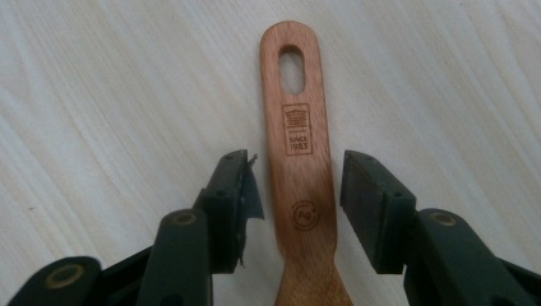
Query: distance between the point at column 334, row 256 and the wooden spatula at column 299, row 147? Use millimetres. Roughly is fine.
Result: 52 millimeters
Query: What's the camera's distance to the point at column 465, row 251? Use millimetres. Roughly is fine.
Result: 55 millimeters
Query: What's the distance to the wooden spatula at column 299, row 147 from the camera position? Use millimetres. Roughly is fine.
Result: 115 millimeters
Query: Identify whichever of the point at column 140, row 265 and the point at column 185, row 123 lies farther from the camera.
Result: The point at column 185, row 123
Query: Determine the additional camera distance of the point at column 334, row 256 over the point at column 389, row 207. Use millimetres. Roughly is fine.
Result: 55 millimeters
